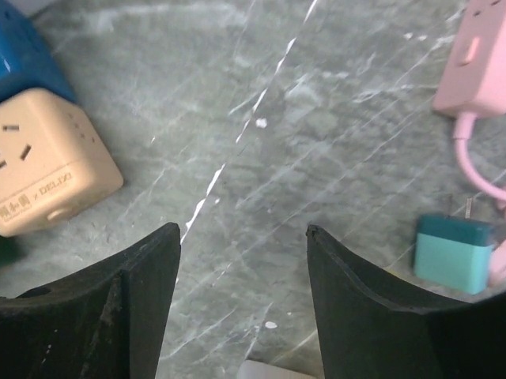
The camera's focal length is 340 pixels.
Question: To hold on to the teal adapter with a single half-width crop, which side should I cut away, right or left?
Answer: left

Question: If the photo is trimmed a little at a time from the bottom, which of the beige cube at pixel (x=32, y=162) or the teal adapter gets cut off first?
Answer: the teal adapter

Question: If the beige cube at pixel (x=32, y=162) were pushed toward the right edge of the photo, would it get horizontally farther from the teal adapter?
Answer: no

